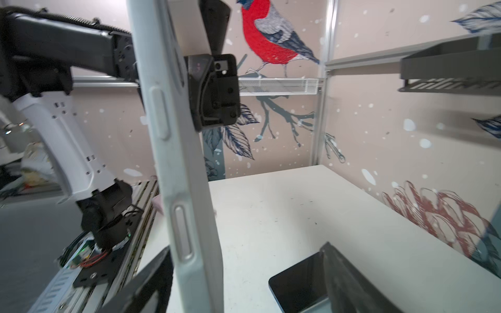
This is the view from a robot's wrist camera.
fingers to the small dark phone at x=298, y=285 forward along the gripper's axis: 13.7 cm
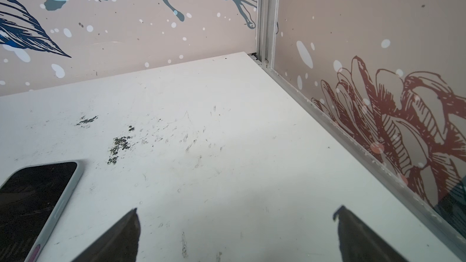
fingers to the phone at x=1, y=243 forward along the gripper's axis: 4.5 cm
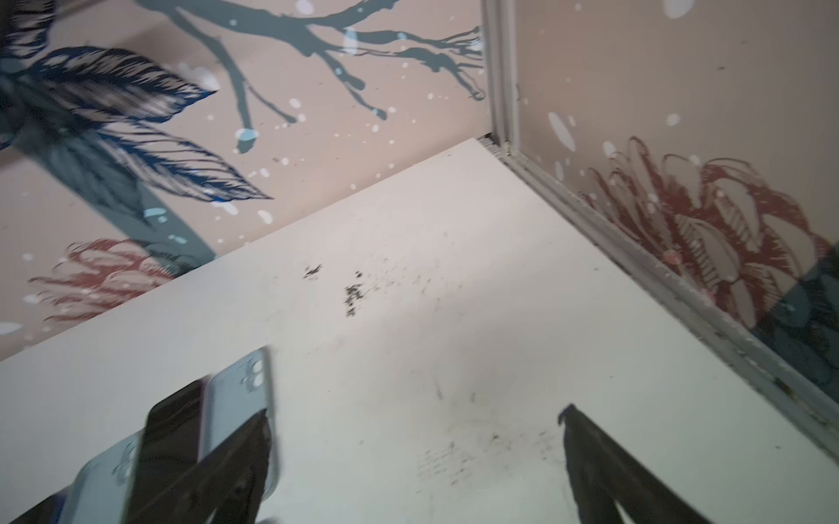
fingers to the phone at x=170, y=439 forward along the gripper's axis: 13.9 cm
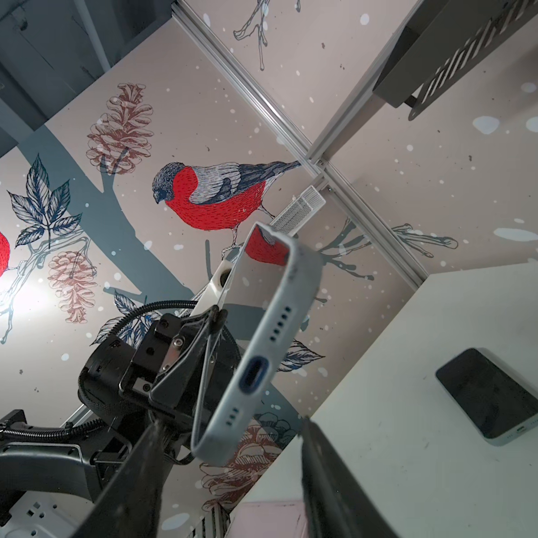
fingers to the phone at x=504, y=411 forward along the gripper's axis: 19.3 cm
